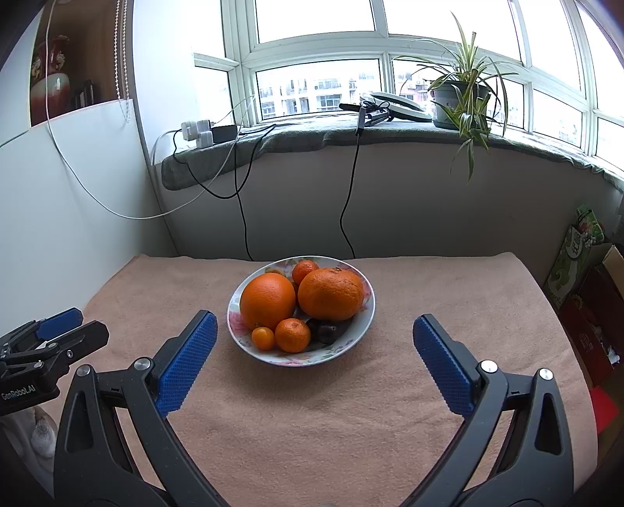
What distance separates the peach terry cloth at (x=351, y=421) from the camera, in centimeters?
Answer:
17.3 centimeters.
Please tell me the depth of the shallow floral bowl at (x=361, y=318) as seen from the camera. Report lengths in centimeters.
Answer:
25.3 centimeters.
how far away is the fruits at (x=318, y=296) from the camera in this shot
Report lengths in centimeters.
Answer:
23.8 centimeters.
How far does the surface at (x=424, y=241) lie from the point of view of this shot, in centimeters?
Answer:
49.4 centimeters.
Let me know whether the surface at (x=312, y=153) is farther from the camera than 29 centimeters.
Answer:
Yes.
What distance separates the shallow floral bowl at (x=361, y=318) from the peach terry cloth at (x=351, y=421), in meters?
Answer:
0.114 meters.
